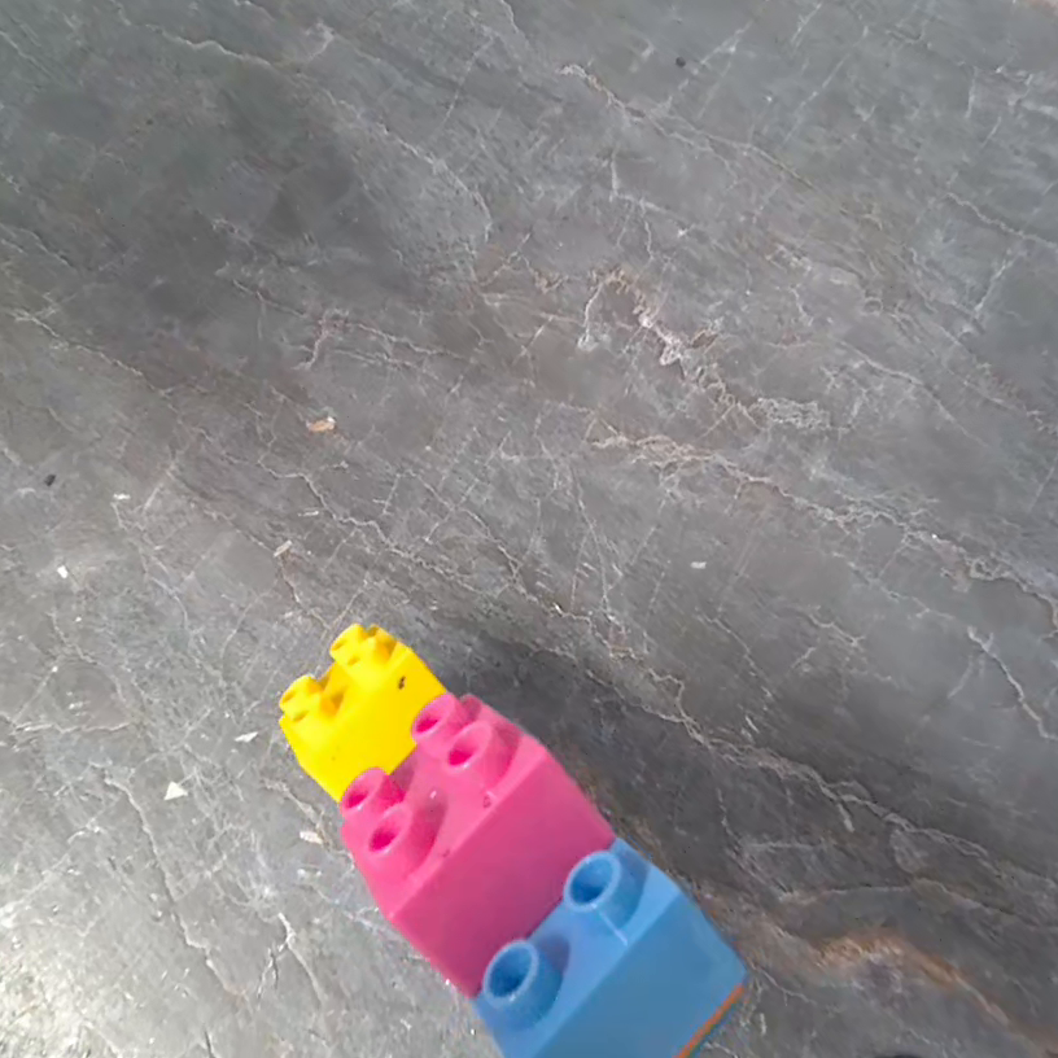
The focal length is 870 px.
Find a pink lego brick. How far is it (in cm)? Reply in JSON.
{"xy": [470, 830], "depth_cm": 12.0}
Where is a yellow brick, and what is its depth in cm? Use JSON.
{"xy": [348, 711], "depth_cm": 18.0}
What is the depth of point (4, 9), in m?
0.341
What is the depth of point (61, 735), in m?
0.254
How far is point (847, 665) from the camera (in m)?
0.229
